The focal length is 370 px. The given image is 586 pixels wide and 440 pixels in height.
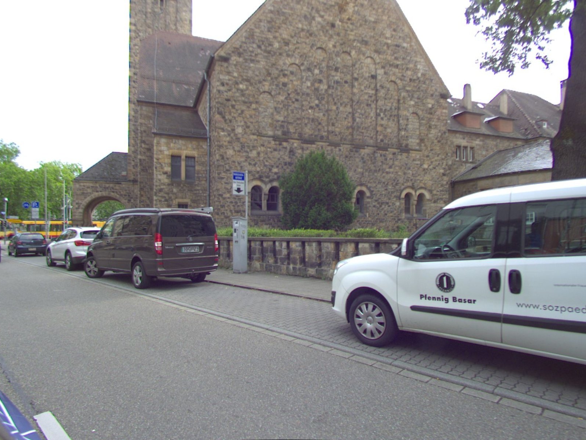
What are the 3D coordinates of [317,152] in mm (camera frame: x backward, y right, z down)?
(-20378, 1344, -3664)

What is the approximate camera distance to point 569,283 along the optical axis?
3.05 metres

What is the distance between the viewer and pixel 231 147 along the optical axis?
794 inches

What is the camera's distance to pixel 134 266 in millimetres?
9028

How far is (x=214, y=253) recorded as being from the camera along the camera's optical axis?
9.63 metres

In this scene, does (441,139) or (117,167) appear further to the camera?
(117,167)

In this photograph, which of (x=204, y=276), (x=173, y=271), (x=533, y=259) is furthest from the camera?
(x=204, y=276)

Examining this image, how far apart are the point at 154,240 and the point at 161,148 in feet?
46.3

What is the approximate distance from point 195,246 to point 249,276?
2230mm

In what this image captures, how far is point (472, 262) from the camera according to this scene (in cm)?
361

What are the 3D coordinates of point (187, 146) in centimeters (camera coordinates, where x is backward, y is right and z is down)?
(-2163, -629, -426)

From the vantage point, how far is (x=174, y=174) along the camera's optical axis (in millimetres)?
21552

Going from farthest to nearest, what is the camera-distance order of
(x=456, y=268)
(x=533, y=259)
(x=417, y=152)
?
(x=417, y=152) > (x=456, y=268) > (x=533, y=259)

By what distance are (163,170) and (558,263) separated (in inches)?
813

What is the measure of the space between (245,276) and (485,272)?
8.00 meters

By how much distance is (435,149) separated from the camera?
25.5 meters

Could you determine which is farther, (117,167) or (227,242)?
(117,167)

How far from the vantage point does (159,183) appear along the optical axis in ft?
68.8

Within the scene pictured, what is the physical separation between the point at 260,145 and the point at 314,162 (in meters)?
3.31

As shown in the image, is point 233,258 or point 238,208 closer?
point 233,258

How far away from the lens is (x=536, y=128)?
1248 inches

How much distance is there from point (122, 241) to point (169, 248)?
1931 millimetres

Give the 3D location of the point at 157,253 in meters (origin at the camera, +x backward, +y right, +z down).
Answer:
(-8.55, -3.19, 0.77)
